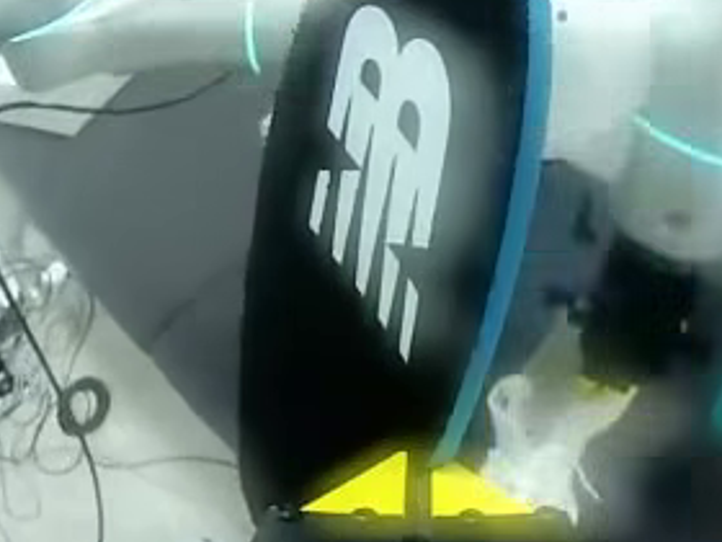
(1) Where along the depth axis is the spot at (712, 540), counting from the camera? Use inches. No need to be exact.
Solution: 20 inches
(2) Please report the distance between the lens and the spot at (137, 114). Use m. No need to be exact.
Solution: 1.10 meters
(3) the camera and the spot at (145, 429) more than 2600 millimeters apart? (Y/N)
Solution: N
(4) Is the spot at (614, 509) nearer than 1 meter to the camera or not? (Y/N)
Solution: Y
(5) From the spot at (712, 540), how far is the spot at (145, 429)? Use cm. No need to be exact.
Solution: 144 centimeters
